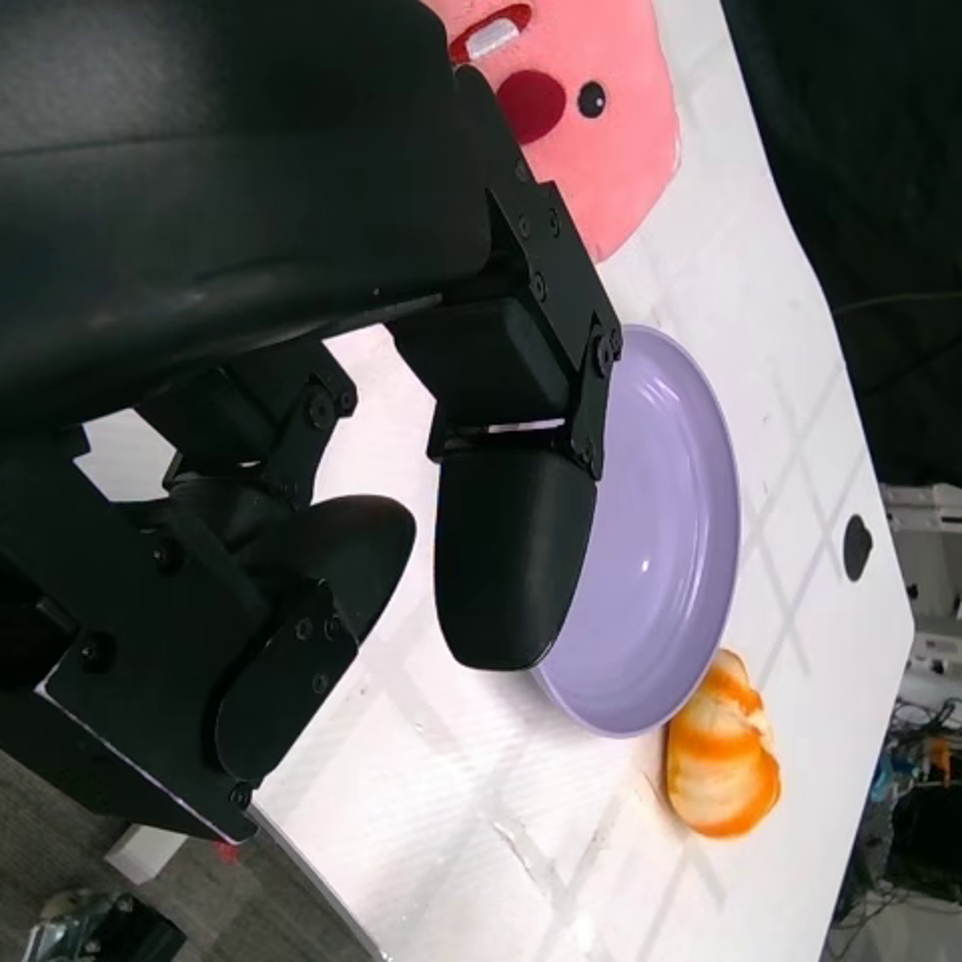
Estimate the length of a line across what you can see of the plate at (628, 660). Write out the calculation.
Actual size ≈ 20.2 cm
Edges: (606, 735), (702, 373)
Size in the image = √((702 − 606)² + (735 − 373)²) = 375 px
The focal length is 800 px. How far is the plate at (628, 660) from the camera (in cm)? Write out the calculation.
Distance = focal length × actual size ÷ size in the image = 800 × 20.2 ÷ 375 = 43.1 cm
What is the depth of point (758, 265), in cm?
54.4
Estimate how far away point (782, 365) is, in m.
0.575
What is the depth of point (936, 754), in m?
2.680
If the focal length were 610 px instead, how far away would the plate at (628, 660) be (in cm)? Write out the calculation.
Distance = focal length × actual size ÷ size in the image = 610 × 20.2 ÷ 375 = 32.9 cm
